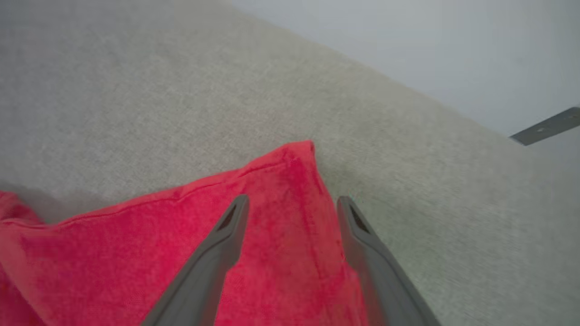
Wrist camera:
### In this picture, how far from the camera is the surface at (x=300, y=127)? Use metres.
0.181 metres.

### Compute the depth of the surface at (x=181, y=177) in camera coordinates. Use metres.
0.164 metres.

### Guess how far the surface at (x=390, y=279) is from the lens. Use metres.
0.068 metres.

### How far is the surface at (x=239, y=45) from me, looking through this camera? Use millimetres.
211 millimetres.

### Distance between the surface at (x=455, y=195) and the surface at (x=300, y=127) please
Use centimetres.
12.9 centimetres.

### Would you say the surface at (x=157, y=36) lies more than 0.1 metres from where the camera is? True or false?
True.

